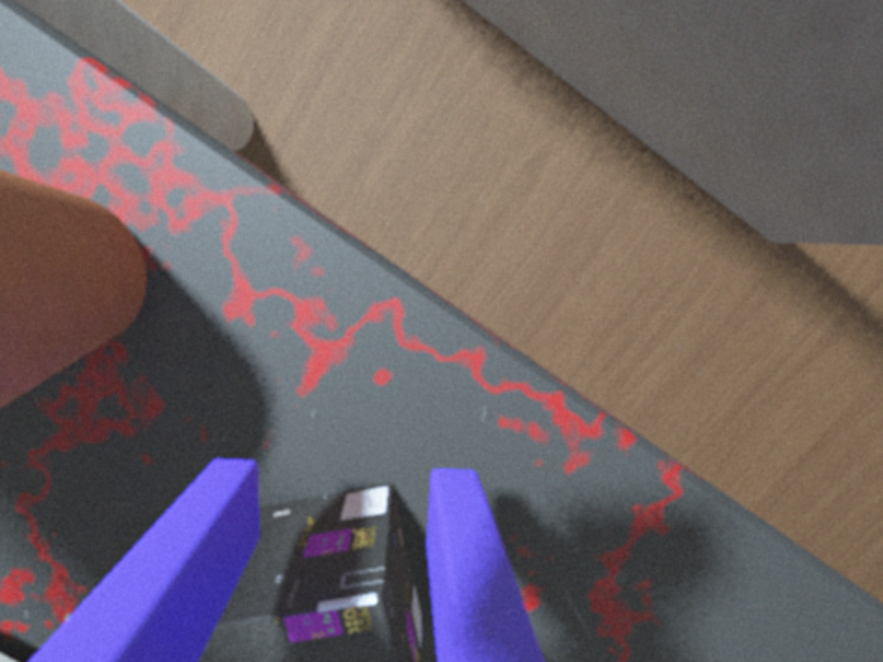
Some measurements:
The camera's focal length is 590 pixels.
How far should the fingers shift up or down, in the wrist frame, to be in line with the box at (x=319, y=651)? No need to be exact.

Down by 4cm.

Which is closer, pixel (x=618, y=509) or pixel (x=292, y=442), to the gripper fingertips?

Pixel (x=292, y=442).

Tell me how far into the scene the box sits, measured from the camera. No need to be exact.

16cm.

